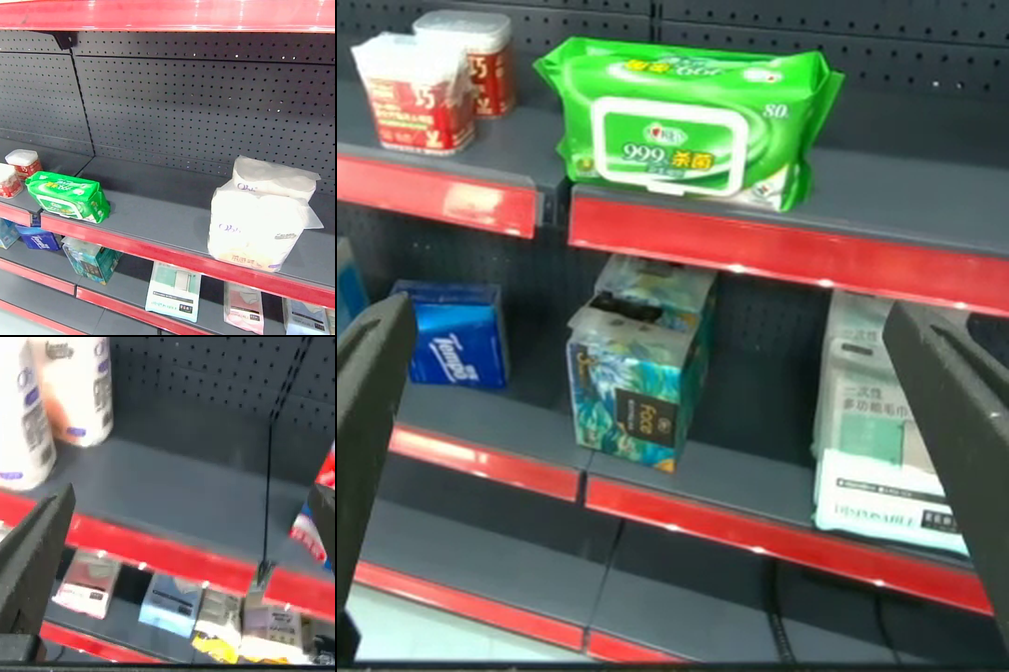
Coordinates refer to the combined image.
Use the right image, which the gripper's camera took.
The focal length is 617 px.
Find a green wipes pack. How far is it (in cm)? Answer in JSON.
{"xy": [688, 120], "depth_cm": 42.4}
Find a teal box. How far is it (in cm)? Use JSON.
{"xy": [646, 366], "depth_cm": 63.8}
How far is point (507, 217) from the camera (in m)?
0.503
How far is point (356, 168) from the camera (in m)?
0.525
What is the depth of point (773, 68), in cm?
42.0
